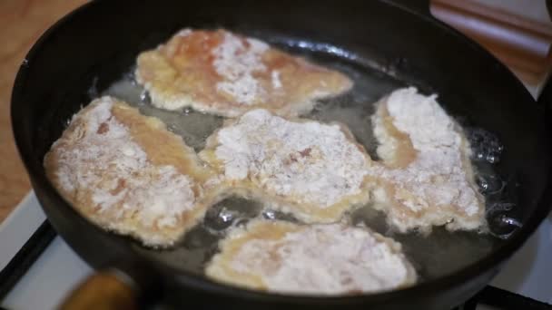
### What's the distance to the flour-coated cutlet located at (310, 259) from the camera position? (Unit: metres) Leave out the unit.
0.434

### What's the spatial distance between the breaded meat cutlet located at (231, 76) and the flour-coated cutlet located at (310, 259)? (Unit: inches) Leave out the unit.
5.7

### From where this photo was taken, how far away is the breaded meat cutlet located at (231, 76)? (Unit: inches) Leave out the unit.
21.3

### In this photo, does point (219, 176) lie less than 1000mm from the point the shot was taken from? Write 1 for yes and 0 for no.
1

